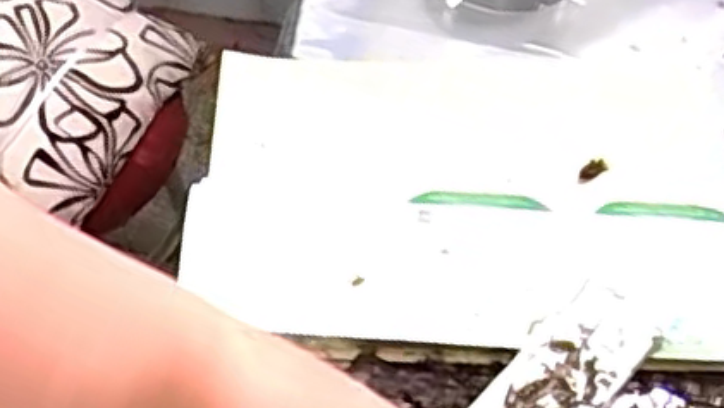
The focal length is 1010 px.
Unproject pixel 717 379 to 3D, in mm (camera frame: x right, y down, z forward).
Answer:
(273, 134, 798)

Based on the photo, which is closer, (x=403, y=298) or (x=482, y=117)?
(x=403, y=298)

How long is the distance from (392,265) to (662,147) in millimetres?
298

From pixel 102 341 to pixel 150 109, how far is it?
86.5 centimetres

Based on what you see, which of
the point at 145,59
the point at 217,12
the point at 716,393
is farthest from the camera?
the point at 217,12

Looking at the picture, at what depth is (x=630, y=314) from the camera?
30.79 inches

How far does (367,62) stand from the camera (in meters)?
1.002

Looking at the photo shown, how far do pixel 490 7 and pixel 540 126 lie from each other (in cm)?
16.9

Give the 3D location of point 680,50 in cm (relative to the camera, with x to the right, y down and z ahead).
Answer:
(31.5, -15.2, 101.9)

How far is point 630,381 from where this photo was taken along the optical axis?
80.0 cm

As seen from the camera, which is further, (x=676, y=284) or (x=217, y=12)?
(x=217, y=12)

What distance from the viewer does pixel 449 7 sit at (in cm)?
105.1

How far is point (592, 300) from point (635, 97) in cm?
27.5

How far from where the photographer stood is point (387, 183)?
0.875m

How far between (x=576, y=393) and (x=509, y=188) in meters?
0.197

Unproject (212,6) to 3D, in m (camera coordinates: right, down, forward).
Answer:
(-0.282, -0.373, 1.889)

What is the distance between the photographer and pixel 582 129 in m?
0.947

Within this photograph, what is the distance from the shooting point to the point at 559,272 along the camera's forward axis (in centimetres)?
81.4

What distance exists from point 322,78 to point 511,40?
7.97 inches

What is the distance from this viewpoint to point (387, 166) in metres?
0.894

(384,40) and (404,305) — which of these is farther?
(384,40)

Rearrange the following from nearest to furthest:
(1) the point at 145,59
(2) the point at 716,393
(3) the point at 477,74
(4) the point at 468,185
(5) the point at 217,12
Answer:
(2) the point at 716,393, (4) the point at 468,185, (3) the point at 477,74, (1) the point at 145,59, (5) the point at 217,12

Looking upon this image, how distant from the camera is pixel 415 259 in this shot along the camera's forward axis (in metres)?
0.825
